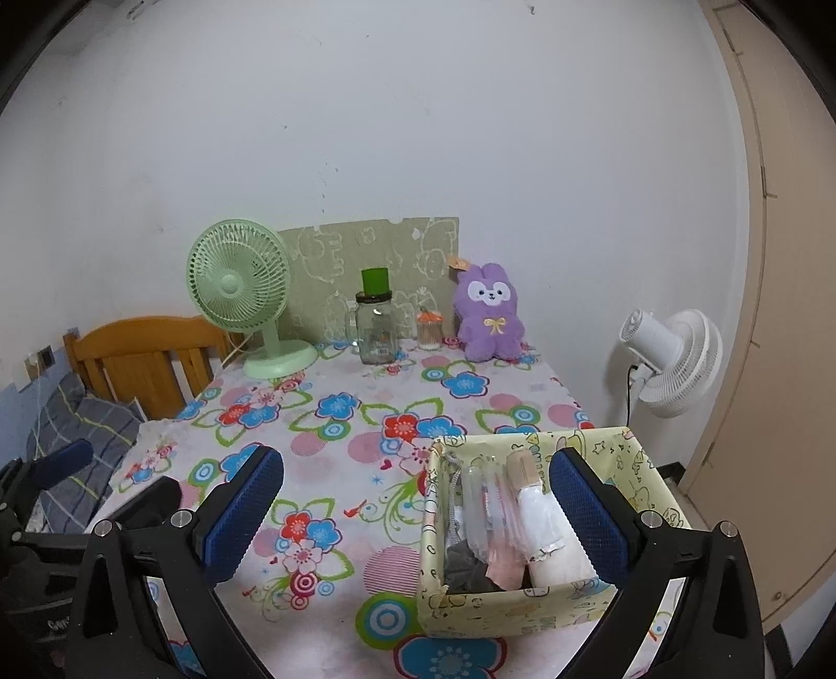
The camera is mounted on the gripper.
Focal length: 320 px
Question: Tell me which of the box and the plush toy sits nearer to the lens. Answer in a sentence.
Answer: When the box and the plush toy are compared by distance to the camera, the closer is the box.

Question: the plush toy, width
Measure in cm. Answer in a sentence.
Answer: To fit around the plush toy, the fingers should spread 12.7cm.

